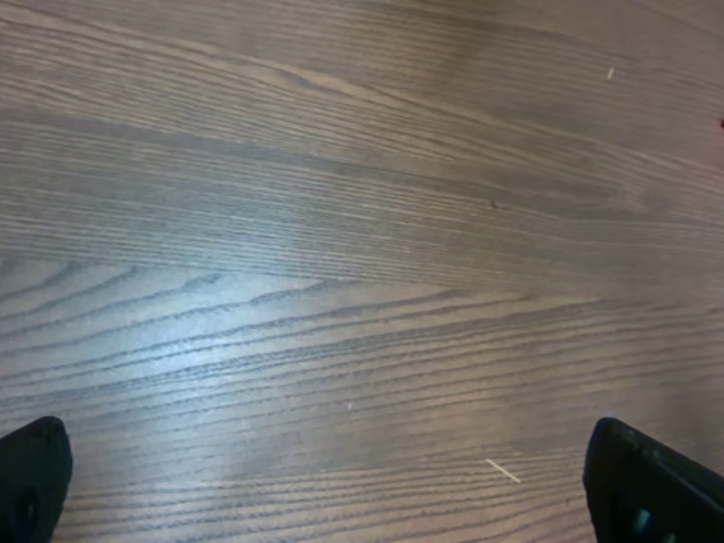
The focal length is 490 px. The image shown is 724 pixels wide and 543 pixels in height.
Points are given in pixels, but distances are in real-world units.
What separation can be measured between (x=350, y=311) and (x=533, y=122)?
26.8cm

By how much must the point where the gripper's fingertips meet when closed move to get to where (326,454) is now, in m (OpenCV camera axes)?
(-0.013, 0.078, 0.204)

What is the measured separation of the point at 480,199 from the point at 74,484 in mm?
341

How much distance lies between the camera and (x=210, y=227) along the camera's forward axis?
0.982 ft

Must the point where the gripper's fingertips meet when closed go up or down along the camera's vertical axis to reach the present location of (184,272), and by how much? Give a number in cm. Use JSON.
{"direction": "up", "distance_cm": 3.4}

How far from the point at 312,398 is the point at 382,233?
0.420 ft

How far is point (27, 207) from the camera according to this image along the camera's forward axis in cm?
25.4

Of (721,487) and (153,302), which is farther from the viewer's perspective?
(153,302)

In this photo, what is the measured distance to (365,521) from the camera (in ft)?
0.982

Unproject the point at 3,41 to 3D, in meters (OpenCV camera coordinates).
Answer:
(-0.210, -0.135, 0.269)

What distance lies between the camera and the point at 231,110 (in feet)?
1.068

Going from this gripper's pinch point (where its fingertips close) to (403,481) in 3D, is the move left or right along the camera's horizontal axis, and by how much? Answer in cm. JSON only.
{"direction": "right", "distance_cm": 3.5}

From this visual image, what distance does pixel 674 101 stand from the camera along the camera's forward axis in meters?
0.583

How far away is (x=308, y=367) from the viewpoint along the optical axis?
30.7 centimetres

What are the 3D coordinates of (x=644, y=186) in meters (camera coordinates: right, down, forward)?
(0.283, -0.086, 0.515)

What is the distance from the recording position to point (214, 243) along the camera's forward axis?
29.8 cm

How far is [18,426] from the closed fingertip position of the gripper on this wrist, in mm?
215

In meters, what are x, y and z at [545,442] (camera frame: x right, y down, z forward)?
(0.136, 0.128, 0.378)

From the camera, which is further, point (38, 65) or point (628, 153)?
point (628, 153)

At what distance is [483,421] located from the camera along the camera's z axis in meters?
0.357

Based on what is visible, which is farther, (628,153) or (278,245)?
(628,153)

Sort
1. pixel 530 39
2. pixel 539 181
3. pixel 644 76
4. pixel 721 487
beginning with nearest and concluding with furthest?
pixel 721 487
pixel 539 181
pixel 530 39
pixel 644 76

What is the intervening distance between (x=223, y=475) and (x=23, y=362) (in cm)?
12.2

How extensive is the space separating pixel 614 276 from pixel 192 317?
1.224 feet

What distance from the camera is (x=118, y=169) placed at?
0.923 ft

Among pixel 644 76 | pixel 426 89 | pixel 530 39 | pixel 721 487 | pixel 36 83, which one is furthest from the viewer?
pixel 644 76

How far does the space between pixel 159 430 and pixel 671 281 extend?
0.478 m
